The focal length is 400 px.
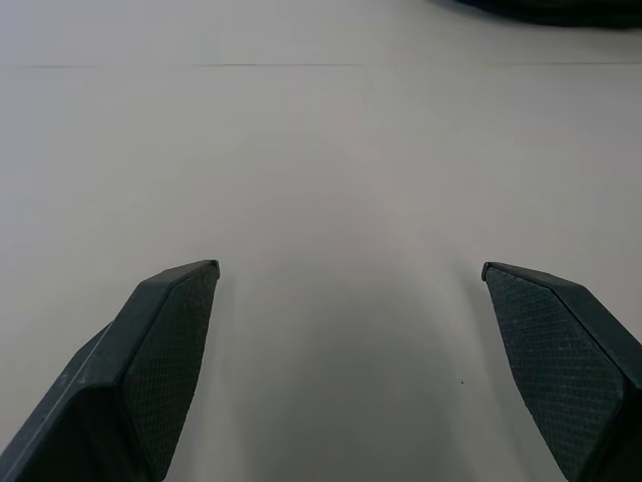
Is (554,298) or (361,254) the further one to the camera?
(361,254)

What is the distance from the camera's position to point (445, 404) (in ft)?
0.323

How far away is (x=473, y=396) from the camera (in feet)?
0.327

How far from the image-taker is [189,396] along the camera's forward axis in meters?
0.076

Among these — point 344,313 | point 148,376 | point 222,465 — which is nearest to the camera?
point 148,376

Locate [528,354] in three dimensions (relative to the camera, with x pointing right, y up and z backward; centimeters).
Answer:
(4.2, -2.3, -7.9)

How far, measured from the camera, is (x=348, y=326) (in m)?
0.112

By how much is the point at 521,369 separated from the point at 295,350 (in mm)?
54

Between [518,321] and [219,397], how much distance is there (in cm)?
7.1

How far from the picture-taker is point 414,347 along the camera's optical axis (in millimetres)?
110

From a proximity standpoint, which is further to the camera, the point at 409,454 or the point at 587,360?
the point at 409,454

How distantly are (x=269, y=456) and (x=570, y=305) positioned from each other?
0.230ft

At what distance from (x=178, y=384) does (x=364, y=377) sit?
4.9cm

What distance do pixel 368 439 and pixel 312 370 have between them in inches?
0.84

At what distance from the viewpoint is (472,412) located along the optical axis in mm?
97

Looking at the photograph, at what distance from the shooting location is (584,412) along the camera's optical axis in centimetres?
6.2

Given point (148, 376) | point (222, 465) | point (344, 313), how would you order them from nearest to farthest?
point (148, 376)
point (222, 465)
point (344, 313)

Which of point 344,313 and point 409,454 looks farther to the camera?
point 344,313

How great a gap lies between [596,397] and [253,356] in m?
0.075

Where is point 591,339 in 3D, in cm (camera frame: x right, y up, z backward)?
(4.3, -1.6, -6.3)

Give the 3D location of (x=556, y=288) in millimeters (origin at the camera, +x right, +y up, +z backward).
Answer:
(44, -9, -73)

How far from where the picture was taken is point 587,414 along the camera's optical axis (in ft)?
0.202

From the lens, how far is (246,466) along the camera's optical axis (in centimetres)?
8.7
